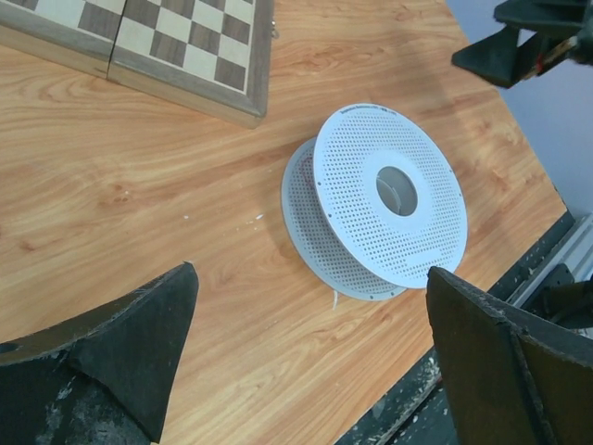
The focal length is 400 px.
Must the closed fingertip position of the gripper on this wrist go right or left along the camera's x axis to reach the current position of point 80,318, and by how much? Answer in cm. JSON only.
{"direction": "left", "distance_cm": 5.5}

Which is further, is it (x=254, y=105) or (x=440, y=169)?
(x=440, y=169)

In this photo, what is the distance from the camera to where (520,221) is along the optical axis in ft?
2.025

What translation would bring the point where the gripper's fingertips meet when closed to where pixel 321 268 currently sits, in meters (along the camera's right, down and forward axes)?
(0.019, 0.026, 0.242)

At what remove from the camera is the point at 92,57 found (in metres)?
0.338

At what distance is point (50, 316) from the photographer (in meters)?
0.281

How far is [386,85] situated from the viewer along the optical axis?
1.848 feet

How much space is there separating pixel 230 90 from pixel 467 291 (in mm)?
336

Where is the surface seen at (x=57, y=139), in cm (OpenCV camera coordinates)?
(-18.9, -6.6, 32.4)

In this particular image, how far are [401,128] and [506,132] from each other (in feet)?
1.207

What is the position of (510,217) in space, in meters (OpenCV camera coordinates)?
(0.335, -0.008, 0.609)

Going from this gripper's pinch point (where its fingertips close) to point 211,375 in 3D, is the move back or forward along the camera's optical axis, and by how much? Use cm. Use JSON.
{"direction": "forward", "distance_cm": 17.0}

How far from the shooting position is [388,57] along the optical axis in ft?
1.929

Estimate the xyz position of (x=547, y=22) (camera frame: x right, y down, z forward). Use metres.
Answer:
(0.241, -0.192, 0.372)

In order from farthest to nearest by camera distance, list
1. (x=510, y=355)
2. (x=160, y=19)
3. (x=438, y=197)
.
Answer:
(x=438, y=197)
(x=160, y=19)
(x=510, y=355)

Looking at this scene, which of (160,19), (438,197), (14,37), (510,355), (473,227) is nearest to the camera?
(510,355)

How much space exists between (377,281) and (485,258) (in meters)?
0.229

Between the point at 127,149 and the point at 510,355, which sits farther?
the point at 127,149

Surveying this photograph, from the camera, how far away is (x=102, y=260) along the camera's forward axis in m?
0.309

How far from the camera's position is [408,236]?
15.09 inches

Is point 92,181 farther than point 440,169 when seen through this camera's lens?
No

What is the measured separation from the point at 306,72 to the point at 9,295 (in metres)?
0.377

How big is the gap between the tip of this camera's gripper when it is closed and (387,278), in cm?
22.1

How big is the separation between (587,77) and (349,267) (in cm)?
62.7

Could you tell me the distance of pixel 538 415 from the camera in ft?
0.242

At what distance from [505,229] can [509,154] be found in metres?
0.158

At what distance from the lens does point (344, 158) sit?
0.377 meters
